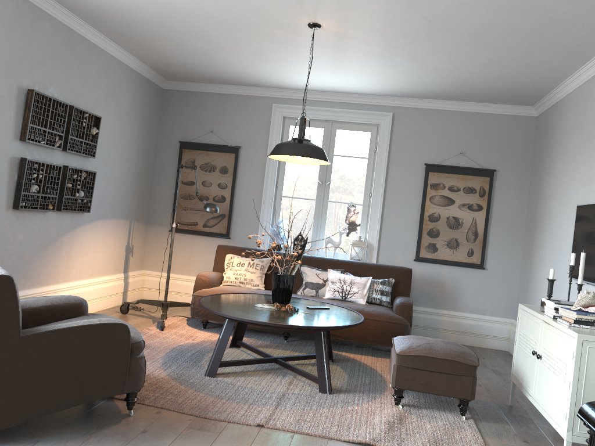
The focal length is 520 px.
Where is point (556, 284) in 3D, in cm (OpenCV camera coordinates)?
(231, 58, 459)

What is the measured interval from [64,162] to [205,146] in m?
1.98

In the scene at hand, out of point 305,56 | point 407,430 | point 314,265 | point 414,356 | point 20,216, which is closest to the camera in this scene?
point 407,430

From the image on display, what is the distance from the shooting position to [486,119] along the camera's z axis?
5.87 meters

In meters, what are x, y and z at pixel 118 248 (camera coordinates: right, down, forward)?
(-2.02, 0.32, 5.82)

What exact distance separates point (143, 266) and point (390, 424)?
425cm

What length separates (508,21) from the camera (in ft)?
11.8

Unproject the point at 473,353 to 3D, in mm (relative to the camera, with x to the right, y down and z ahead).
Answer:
(1219, 929, 3563)

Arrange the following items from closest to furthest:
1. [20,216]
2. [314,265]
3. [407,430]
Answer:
1. [407,430]
2. [20,216]
3. [314,265]

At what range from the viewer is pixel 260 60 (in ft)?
16.9

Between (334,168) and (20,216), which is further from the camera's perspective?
(334,168)

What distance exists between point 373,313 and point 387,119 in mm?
2420

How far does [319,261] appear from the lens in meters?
5.54

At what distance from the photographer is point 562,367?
9.37 ft

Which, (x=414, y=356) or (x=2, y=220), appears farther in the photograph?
(x=2, y=220)

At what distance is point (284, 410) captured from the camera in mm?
3176

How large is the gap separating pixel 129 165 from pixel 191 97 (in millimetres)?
1224

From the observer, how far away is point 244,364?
12.7 ft

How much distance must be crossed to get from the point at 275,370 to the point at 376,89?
131 inches

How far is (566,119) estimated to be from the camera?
15.8ft

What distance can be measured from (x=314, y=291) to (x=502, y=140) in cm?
277

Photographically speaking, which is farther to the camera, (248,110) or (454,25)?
(248,110)

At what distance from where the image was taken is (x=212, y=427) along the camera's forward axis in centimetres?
285
